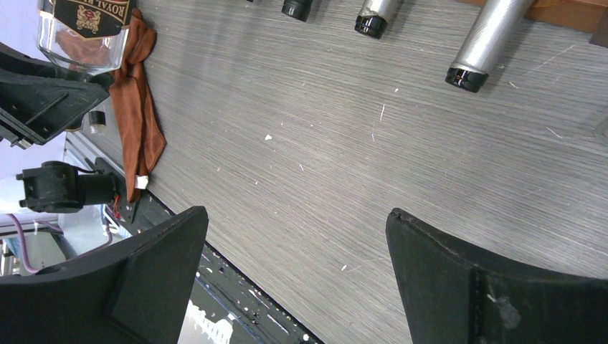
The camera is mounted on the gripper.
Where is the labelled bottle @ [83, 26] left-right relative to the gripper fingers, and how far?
Left 18.7 cm.
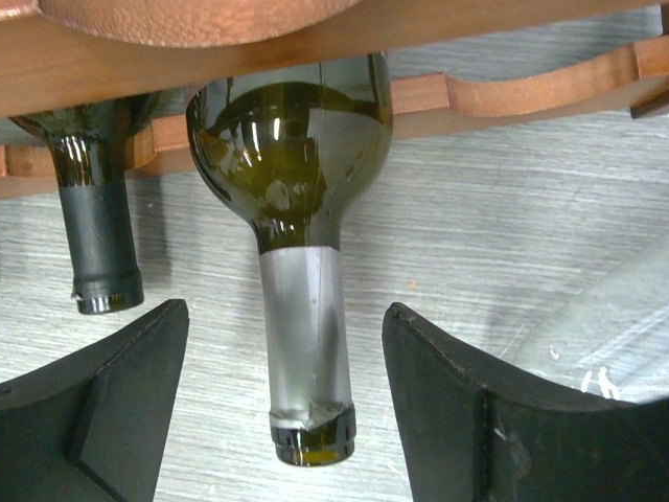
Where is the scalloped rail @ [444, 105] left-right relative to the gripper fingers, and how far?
Right 6.4 cm.
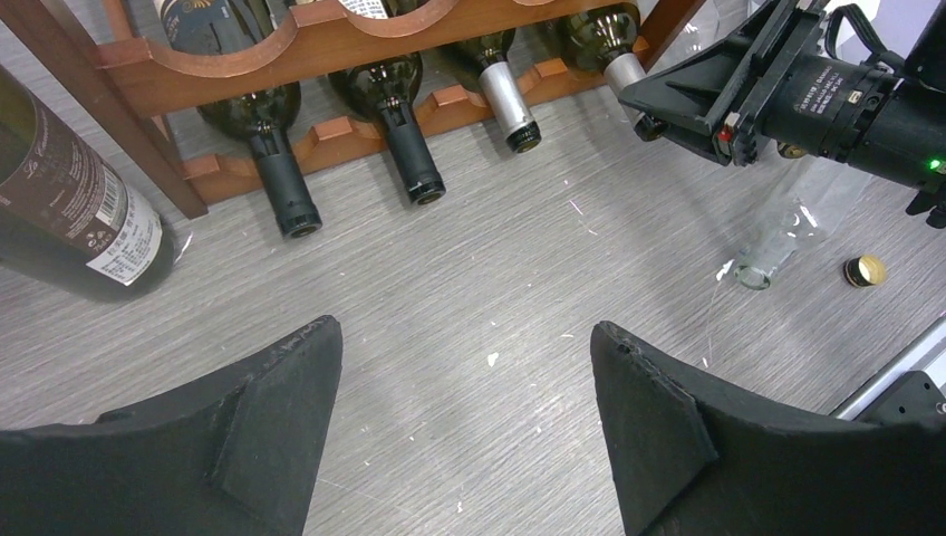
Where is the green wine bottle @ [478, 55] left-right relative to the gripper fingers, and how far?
Right 0.7 cm.
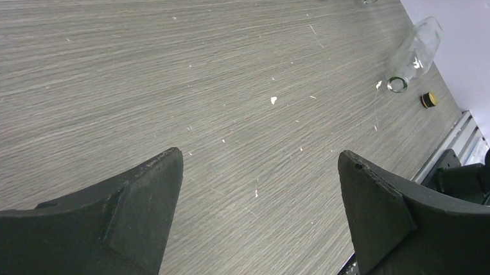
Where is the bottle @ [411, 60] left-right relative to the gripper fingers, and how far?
Right 24.2 cm.
